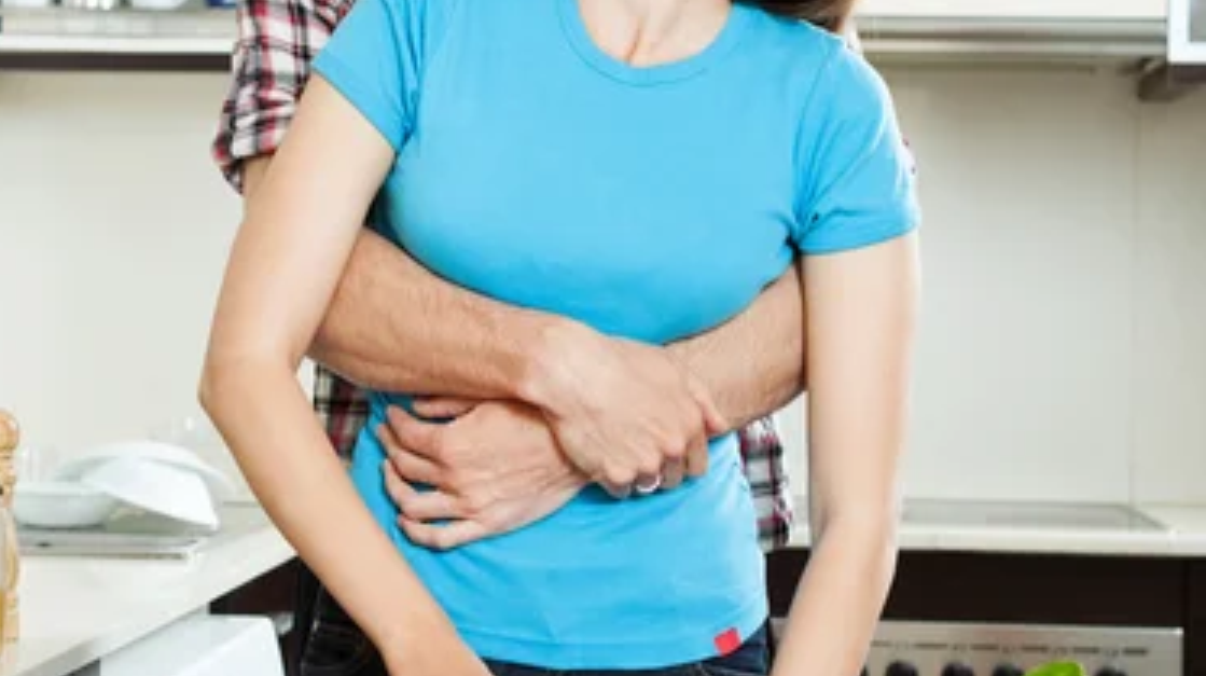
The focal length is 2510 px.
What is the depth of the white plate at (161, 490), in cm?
310.0
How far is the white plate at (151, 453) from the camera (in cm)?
324.6
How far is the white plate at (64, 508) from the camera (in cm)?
316.0
